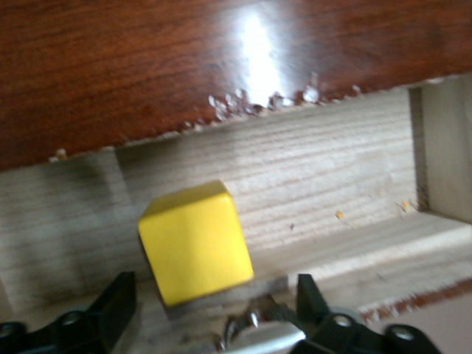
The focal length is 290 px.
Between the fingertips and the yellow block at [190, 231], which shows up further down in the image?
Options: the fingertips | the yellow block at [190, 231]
the fingertips
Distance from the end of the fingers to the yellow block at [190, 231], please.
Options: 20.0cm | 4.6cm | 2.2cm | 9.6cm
4.6cm
